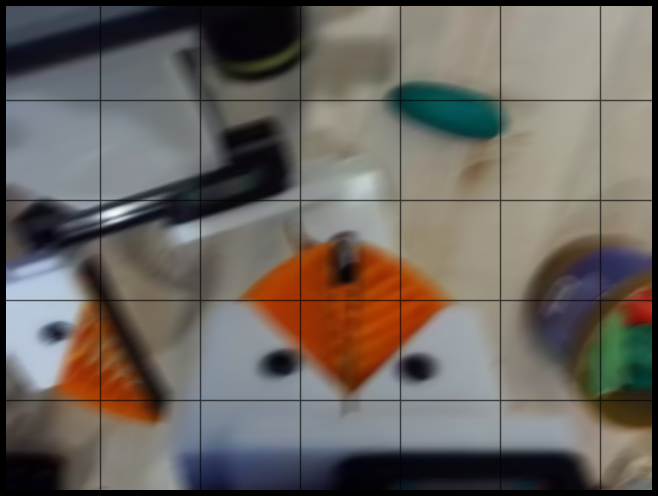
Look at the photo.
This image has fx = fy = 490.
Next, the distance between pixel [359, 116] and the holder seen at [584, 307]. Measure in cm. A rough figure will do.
22 cm.

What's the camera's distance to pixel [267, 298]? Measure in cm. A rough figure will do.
15 cm.

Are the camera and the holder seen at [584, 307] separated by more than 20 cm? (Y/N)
Y.

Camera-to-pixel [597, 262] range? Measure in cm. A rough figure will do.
39 cm.

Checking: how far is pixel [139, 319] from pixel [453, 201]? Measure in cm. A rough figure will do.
28 cm.

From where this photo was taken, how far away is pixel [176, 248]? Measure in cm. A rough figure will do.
39 cm.

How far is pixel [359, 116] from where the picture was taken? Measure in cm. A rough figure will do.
37 cm.

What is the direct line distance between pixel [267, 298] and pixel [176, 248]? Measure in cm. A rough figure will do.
26 cm.

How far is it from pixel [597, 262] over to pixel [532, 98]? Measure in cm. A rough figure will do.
14 cm.

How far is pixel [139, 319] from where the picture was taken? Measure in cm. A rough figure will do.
41 cm.

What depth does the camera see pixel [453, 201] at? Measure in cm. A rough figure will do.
41 cm.

